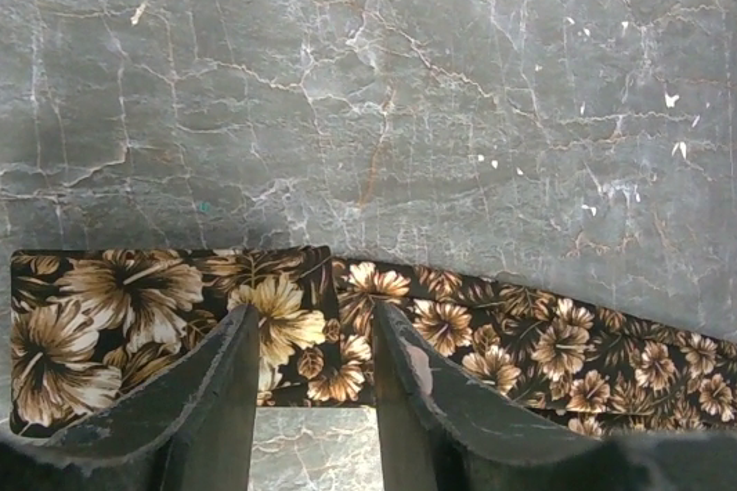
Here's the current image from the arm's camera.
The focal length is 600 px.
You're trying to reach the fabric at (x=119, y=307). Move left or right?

left

